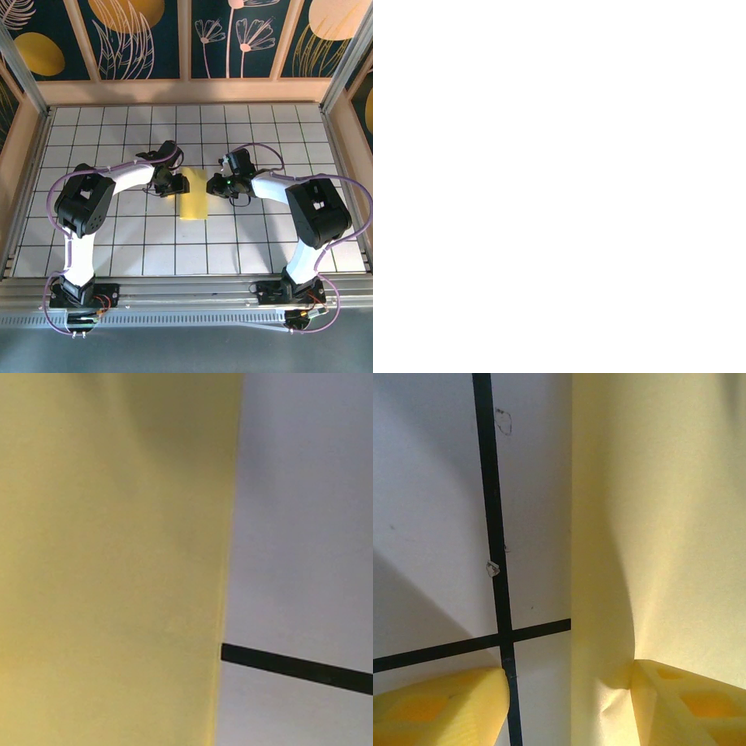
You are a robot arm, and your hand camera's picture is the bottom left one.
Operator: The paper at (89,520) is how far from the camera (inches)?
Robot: about 5in
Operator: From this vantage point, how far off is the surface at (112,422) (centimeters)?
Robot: about 12cm
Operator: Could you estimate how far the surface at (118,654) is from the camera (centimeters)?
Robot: about 13cm
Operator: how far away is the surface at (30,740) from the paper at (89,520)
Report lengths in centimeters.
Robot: about 7cm
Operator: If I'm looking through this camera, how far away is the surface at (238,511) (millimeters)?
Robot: about 106mm
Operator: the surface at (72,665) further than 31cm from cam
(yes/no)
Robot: no
